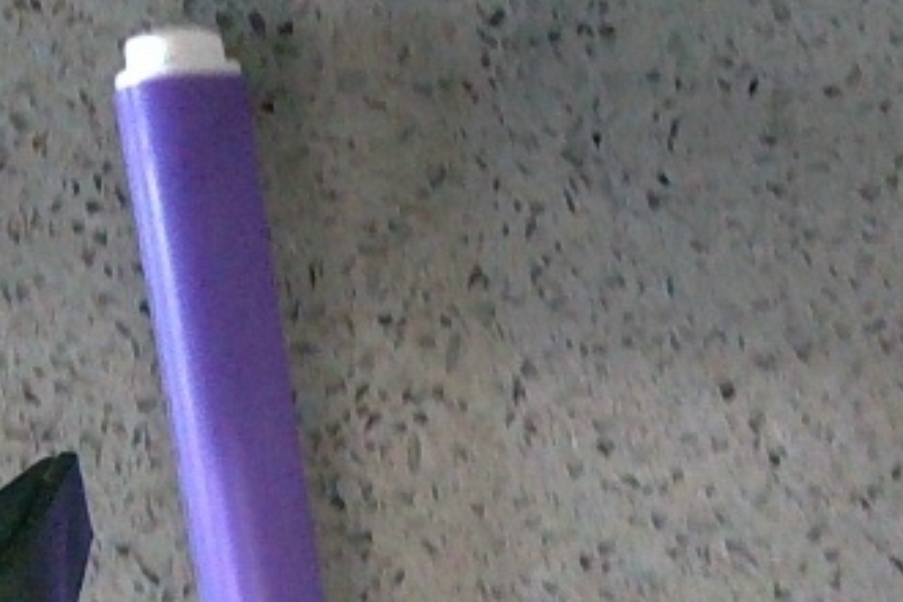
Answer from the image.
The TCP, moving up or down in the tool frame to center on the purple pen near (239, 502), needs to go 0.8 in down.
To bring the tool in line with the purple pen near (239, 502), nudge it left.
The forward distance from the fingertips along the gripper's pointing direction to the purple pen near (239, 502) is 0.9 in.
